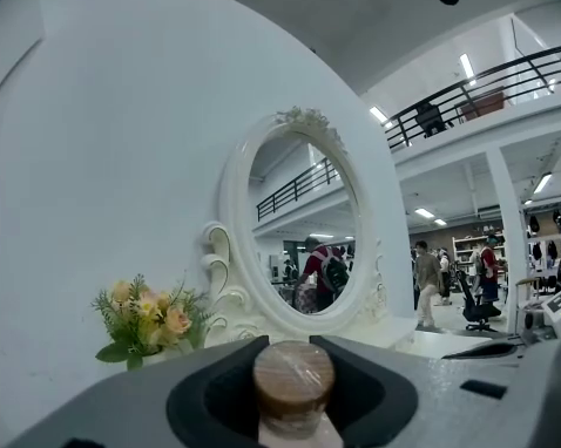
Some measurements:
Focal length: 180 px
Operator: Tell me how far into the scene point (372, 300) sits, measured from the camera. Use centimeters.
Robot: It's 53.7cm away.
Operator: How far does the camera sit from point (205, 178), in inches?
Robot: Somewhere near 14.7in.
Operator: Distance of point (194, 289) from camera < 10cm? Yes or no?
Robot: no
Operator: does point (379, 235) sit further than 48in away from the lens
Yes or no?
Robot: no
